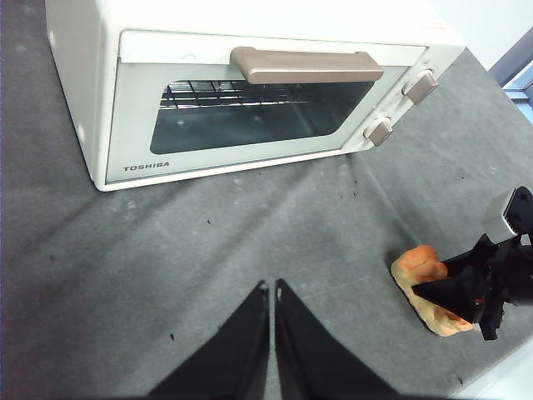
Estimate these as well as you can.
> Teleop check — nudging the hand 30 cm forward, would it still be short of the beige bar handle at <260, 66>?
no
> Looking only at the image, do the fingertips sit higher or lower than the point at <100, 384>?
higher
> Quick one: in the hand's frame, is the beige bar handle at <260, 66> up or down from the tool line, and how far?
6.7 cm up
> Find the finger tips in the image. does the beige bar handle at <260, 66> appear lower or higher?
higher
